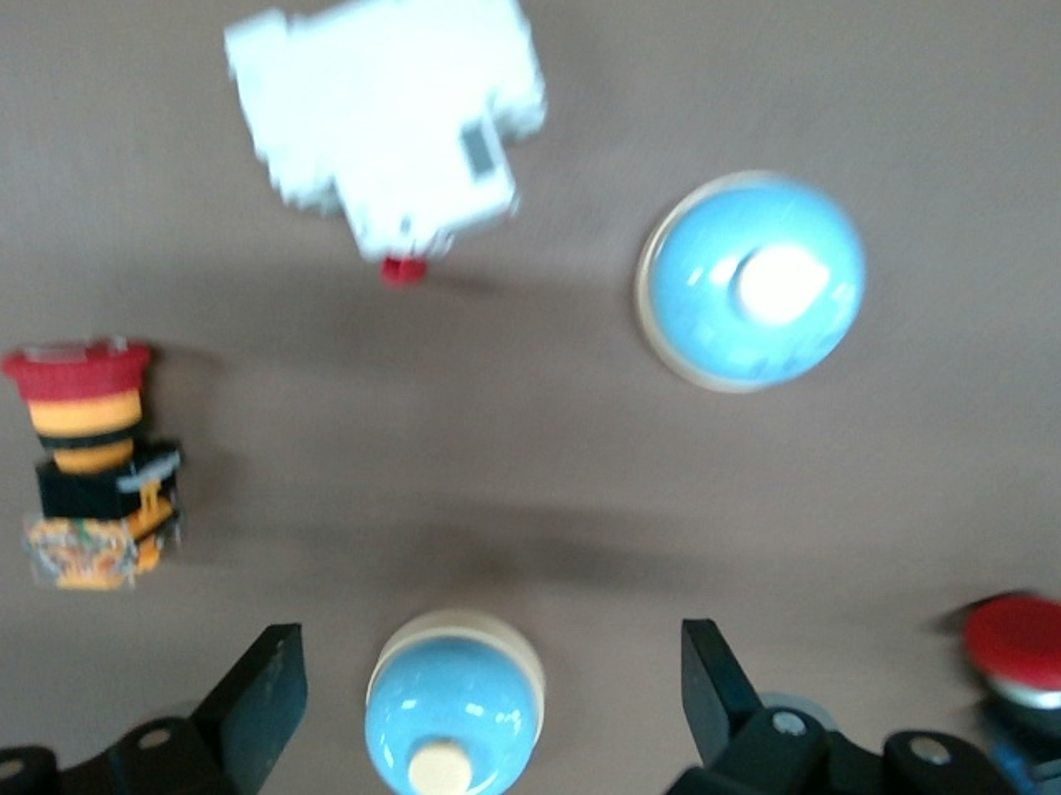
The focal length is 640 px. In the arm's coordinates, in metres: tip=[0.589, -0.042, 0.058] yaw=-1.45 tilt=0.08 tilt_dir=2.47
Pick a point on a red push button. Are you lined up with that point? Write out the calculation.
Red push button: at (1018, 646)
Spot straight below the gripper: (511, 540)
Gap right in the picture ≈ 0.162 m
Gap up in the picture ≈ -0.026 m
Picture right, in the arm's axes = (cos(yaw), sin(yaw)) = (cos(-1.45), sin(-1.45)) = (0.121, -0.993)
Picture up, in the arm's axes = (-sin(yaw), cos(yaw)) = (0.993, 0.121)
Move = gap right × picture right + gap up × picture up = 0.162 × (0.121, -0.993) + (-0.026) × (0.993, 0.121) = (-0.006, -0.164) m
Target = tip + move = (0.589, -0.042) + (-0.006, -0.164) = (0.583, -0.206) m
Length of the move = √((-0.006)² + (-0.164)²) = 0.164 m
Lined up (within 0.02 m)? 0.164 ≥ 0.02, so no
